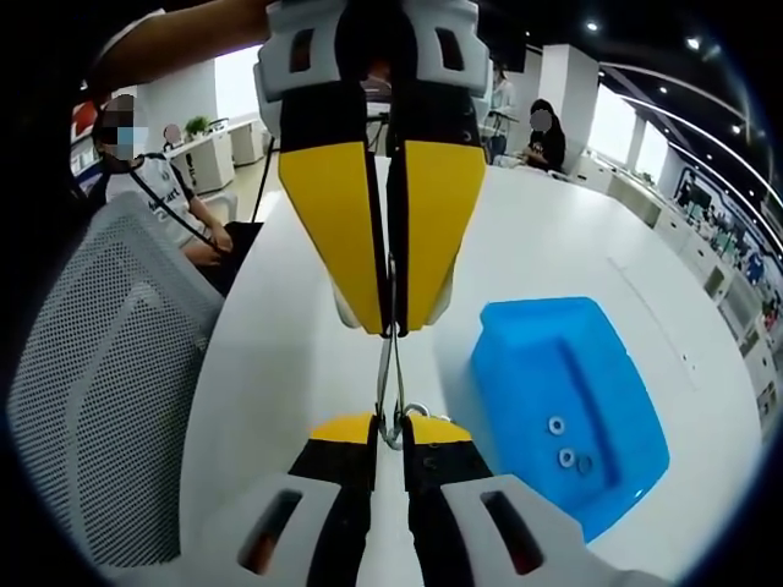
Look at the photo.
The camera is 17.0 centimetres above the tabletop.
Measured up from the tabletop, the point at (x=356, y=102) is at 16.8 centimetres.
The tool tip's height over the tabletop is 3.8 centimetres.
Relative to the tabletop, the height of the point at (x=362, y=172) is 15.2 centimetres.
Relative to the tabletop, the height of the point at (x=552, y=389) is 0.0 centimetres.
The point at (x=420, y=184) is 15.0 centimetres above the tabletop.
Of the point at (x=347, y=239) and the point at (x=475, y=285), the point at (x=475, y=285) is lower.
